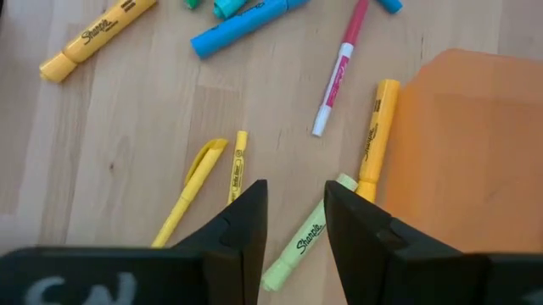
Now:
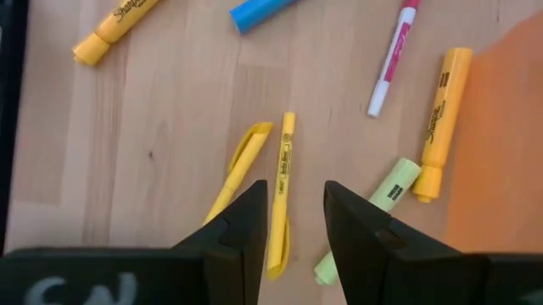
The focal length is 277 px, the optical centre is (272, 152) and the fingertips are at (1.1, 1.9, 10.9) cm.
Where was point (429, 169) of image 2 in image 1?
[365, 184]
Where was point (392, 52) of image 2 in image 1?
[333, 81]
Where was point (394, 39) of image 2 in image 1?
[334, 69]
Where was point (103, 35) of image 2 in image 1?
[71, 55]
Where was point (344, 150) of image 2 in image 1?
[291, 166]
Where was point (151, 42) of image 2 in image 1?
[117, 63]
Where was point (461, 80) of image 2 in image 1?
[391, 107]
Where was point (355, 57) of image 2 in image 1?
[301, 84]
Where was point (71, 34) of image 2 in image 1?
[40, 51]
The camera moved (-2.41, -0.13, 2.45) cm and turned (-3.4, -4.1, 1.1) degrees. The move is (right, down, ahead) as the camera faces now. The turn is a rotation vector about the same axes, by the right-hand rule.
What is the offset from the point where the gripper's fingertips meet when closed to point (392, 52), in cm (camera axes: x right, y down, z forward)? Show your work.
Match in image 1: (333, 81)
Lens distortion: small
Without the rotation = (333, 81) rotated by (3.4, 4.1, -1.1) degrees = (354, 60)
Shift in x = 354 - 392 = -38 px
Pixels from centre = 354 - 272 = 82 px
Depth = (focal length × move right - pixels from centre × move ahead) / shift = (277 × (-2.41) - 82 × 2.45) / (-38) = (-667.57 - 200.9) / (-38) = -868.47 / (-38) = 22.9 cm
Right of the camera = (x - centre x) × depth / focal length = (392 - 272) × 22.9 / 277 = 9.9 cm
Down from the camera = (y - centre y) × depth / focal length = (52 - 152) × 22.9 / 277 = -8.3 cm
From the fingertips = (right, down, depth) - fingertips = (9.9, -8.3, 22.9) - (1.1, 1.9, 10.9) = (8.8, -10.2, 12.0) cm
If I closed now, would that point be between the fingertips? no
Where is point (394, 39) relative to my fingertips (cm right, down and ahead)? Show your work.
Match in image 1: (334, 69)
Lens distortion: small
Without the rotation = (334, 69) rotated by (3.4, 4.1, -1.1) degrees = (355, 48)
Shift in x = 355 - 394 = -39 px
Pixels from centre = 355 - 272 = 83 px
Depth = (focal length × move right - pixels from centre × move ahead) / shift = (277 × (-2.41) - 83 × 2.45) / (-39) = (-667.57 - 203.35) / (-39) = -870.92 / (-39) = 22.3 cm
Right of the camera = (x - centre x) × depth / focal length = (394 - 272) × 22.3 / 277 = 9.8 cm
Down from the camera = (y - centre y) × depth / focal length = (39 - 152) × 22.3 / 277 = -9.1 cm
From the fingertips = (right, down, depth) - fingertips = (9.8, -9.1, 22.3) - (1.1, 1.9, 10.9) = (8.7, -11.0, 11.4) cm
If I closed now, would that point be between the fingertips? no
